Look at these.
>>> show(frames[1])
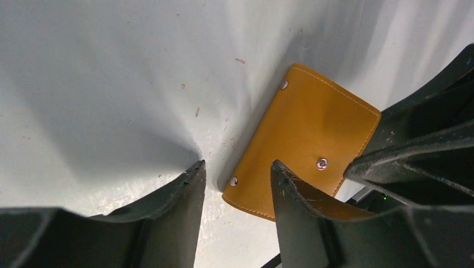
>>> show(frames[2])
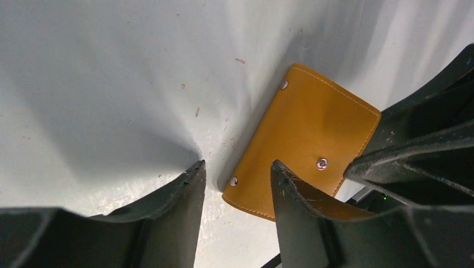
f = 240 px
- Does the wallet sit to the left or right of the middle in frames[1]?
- right
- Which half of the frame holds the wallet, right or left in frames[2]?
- right
